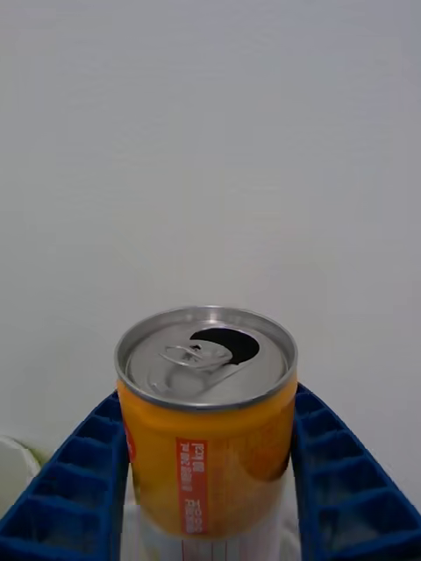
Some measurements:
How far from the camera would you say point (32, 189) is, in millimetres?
224 mm or so.
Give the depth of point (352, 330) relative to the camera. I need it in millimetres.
The depth is 200 mm.
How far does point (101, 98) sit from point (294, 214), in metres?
Straight line: 0.130 m.
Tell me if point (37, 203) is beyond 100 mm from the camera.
Yes
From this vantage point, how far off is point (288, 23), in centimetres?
Roughly 17.0 cm from the viewpoint.
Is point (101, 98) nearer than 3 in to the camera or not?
No
